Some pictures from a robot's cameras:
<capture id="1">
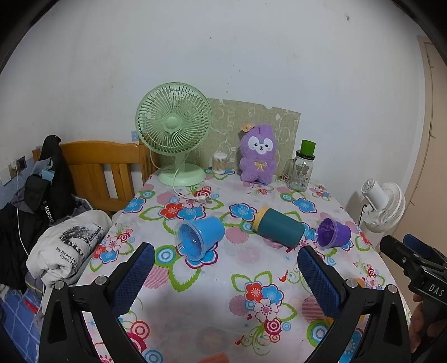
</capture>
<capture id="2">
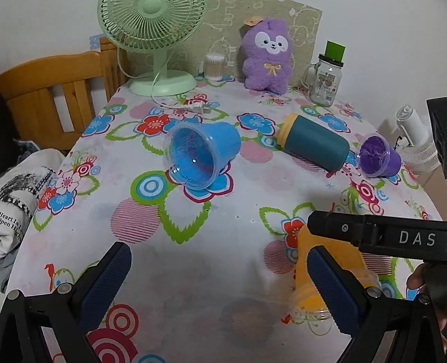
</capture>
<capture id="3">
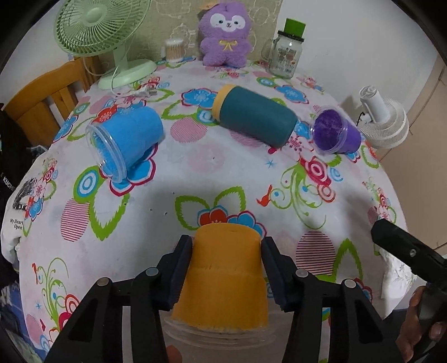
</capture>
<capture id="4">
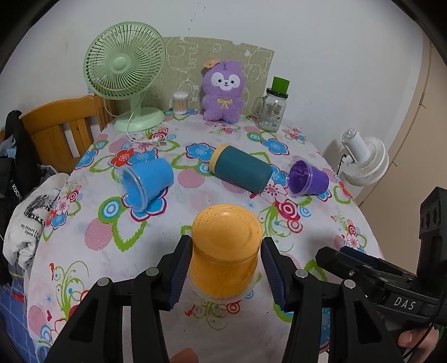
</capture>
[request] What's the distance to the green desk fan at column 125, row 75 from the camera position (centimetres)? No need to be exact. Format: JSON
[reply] {"answer_cm": 28}
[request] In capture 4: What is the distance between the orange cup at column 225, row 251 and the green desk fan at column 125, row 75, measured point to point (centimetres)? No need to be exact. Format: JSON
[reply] {"answer_cm": 43}
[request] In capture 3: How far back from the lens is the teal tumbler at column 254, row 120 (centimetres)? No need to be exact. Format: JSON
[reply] {"answer_cm": 20}
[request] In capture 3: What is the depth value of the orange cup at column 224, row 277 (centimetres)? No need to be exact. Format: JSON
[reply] {"answer_cm": 9}
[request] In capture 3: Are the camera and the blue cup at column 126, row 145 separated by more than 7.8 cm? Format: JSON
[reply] {"answer": true}
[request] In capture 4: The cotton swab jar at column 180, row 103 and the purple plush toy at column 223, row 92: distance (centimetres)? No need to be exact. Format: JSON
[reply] {"answer_cm": 15}
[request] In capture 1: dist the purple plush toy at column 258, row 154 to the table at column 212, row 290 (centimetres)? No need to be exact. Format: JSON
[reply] {"answer_cm": 47}
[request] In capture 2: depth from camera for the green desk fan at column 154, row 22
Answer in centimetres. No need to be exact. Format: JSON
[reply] {"answer_cm": 30}
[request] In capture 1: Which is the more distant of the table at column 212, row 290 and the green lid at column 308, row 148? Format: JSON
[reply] {"answer": "green lid"}
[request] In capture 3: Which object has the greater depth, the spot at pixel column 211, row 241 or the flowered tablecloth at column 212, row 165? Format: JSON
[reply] {"answer": "flowered tablecloth at column 212, row 165"}
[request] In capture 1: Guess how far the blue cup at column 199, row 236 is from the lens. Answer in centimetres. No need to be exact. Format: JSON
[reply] {"answer_cm": 28}
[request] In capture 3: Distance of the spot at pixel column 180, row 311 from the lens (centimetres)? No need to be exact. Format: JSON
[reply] {"answer_cm": 8}
